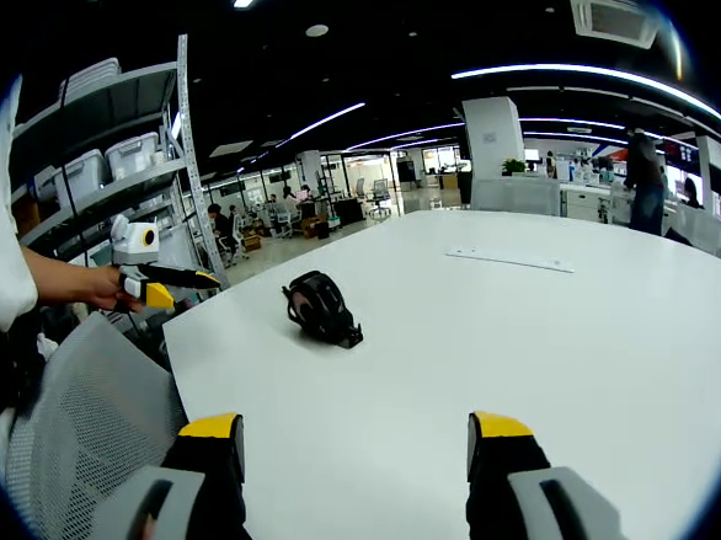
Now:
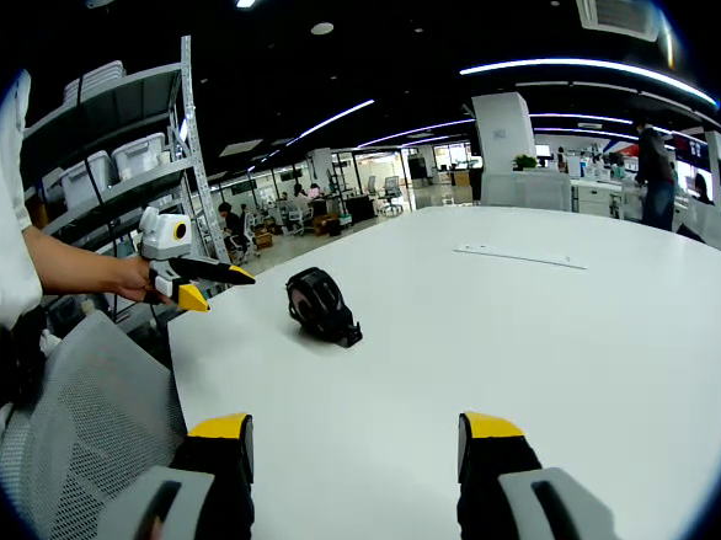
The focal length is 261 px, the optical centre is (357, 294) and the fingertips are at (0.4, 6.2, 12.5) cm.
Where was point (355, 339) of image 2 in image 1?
[356, 340]
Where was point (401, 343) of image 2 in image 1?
[401, 344]
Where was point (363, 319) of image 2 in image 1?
[363, 321]
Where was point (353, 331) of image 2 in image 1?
[354, 332]
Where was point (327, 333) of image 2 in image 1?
[329, 335]
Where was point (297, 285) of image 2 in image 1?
[299, 288]
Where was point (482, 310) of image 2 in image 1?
[477, 312]
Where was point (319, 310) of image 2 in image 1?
[321, 312]
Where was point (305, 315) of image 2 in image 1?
[306, 317]
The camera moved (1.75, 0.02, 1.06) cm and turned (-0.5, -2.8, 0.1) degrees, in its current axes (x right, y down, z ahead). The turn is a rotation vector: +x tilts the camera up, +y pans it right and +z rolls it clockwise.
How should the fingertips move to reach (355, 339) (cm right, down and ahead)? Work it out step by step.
Match in image 1: (356, 340)
Lens distortion: small
Corrected for the turn = (356, 340) rotated by (0.5, 2.8, -0.1) degrees = (369, 338)
Shift in x = 369 - 355 = 14 px
Pixels from centre = 369 - 357 = 12 px
Depth = (focal length × move right - pixels from centre × move ahead) / shift = (261 × 1.75 - 12 × 1.06) / 14 = (456.75 - 12.72) / 14 = 444.03 / 14 = 31.7 cm
Right of the camera = (x - centre x) × depth / focal length = (355 - 357) × 31.7 / 261 = -0.2 cm
Down from the camera = (y - centre y) × depth / focal length = (339 - 294) × 31.7 / 261 = 5.5 cm
Offset = (right, down, depth) - fingertips = (-0.2, 5.5, 31.7) - (0.4, 6.2, 12.5) = (-0.6, -0.7, 19.2) cm
Between the fingers? no
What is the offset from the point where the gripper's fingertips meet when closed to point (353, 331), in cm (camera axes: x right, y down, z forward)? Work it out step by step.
Match in image 1: (354, 332)
Lens distortion: small
Corrected for the turn = (354, 332) rotated by (0.5, 2.8, -0.1) degrees = (367, 330)
Shift in x = 367 - 353 = 14 px
Pixels from centre = 367 - 357 = 10 px
Depth = (focal length × move right - pixels from centre × move ahead) / shift = (261 × 1.75 - 10 × 1.06) / 14 = (456.75 - 10.6) / 14 = 446.15 / 14 = 31.9 cm
Right of the camera = (x - centre x) × depth / focal length = (353 - 357) × 31.9 / 261 = -0.5 cm
Down from the camera = (y - centre y) × depth / focal length = (331 - 294) × 31.9 / 261 = 4.5 cm
Offset = (right, down, depth) - fingertips = (-0.5, 4.5, 31.9) - (0.4, 6.2, 12.5) = (-0.9, -1.7, 19.4) cm
Between the fingers? no
